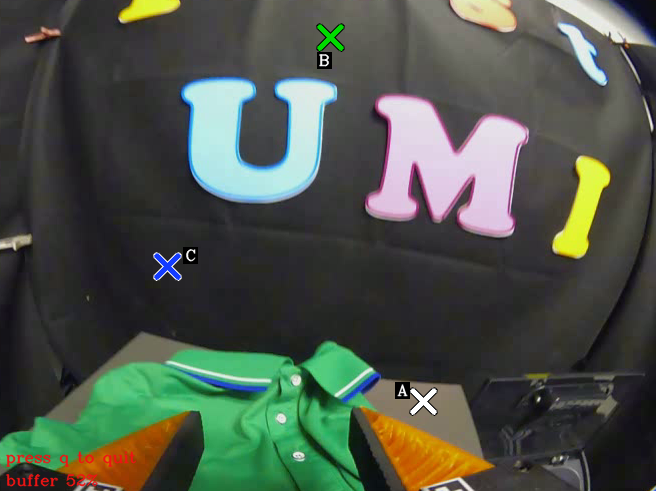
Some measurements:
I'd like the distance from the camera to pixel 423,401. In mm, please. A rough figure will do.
381 mm
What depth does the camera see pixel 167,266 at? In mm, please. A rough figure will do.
780 mm
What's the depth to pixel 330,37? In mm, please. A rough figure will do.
607 mm
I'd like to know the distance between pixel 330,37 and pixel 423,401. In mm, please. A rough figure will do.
826 mm
